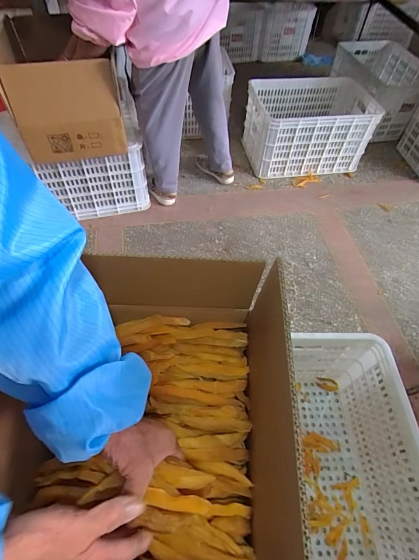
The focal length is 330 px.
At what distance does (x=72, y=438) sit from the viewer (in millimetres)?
288

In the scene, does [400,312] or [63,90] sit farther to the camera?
[400,312]

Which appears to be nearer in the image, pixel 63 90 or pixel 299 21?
pixel 63 90

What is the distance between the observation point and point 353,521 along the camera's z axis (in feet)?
2.59

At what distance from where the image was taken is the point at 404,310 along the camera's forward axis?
1159 mm

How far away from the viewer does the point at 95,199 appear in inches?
50.55

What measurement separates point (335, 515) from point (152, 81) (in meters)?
1.27

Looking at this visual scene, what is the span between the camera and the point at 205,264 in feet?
1.52

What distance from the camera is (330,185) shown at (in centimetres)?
151.7

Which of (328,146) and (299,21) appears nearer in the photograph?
(328,146)

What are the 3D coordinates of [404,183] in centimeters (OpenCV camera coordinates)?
(90.2, -44.4, 153.8)

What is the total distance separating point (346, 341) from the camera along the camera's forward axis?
30.79 inches

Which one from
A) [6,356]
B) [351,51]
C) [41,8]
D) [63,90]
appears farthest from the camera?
[351,51]

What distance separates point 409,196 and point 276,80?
2.612ft

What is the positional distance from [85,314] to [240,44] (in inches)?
96.03

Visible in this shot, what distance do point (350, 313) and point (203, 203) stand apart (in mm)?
708

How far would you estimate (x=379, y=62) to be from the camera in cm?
188.7

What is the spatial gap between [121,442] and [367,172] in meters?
1.66

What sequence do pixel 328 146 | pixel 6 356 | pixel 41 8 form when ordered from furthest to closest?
pixel 328 146 > pixel 41 8 > pixel 6 356

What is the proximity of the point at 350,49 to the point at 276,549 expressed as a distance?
2266mm

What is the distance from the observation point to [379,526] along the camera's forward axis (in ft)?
2.45

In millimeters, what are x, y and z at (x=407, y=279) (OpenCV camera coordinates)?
(736, -1, 1237)

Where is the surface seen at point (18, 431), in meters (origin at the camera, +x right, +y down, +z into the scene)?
(-0.228, 0.181, 0.399)
